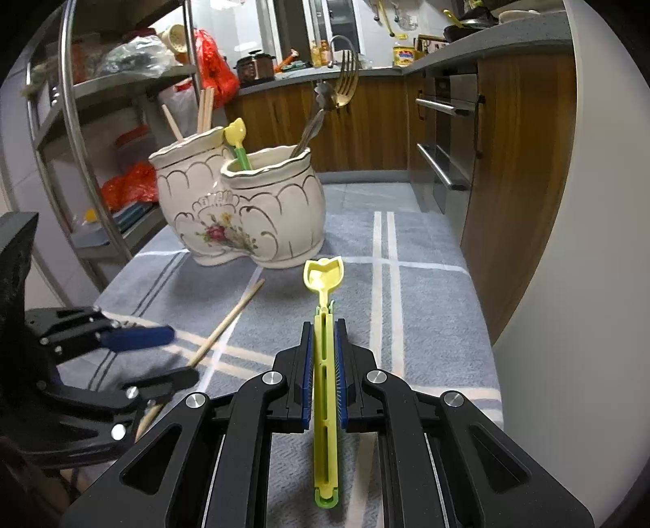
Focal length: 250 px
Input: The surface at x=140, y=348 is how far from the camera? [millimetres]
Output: I'd say 139 mm.
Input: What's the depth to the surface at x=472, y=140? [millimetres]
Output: Looks like 468 mm.
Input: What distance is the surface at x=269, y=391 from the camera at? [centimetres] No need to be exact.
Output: 7 cm or so.
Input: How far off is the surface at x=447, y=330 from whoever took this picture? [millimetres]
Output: Depth: 157 mm.
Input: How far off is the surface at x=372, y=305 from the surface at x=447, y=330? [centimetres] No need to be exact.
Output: About 6 cm apart.
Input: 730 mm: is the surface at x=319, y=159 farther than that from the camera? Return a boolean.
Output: True
